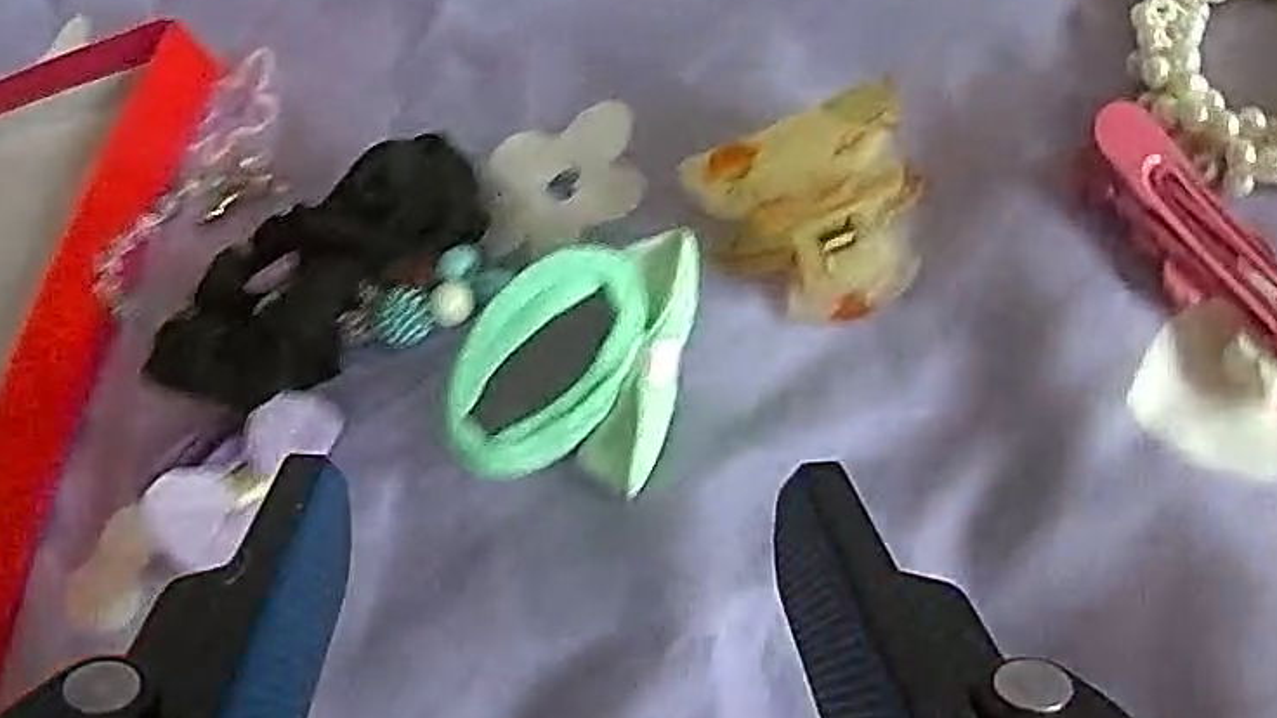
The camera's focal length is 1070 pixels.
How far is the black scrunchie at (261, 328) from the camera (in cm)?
23.5
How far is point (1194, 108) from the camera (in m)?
0.163
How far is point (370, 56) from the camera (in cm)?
30.1
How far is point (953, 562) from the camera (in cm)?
15.2
